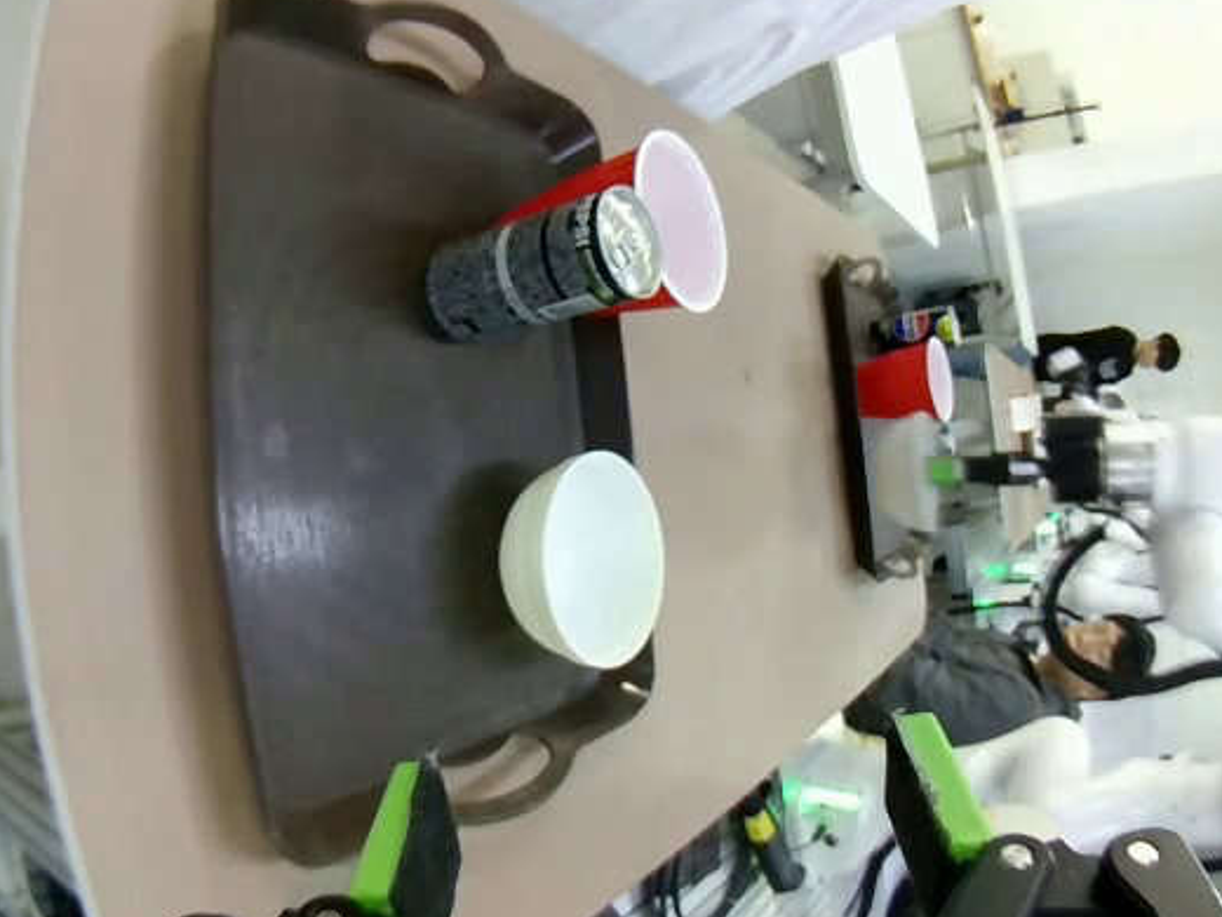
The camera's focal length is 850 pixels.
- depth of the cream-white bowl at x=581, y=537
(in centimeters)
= 42
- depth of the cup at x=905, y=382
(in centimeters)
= 99
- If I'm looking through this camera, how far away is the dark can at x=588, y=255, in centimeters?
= 35
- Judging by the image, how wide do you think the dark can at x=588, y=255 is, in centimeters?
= 5
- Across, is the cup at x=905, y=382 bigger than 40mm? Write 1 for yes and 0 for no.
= 1
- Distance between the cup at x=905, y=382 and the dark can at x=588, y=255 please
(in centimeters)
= 73
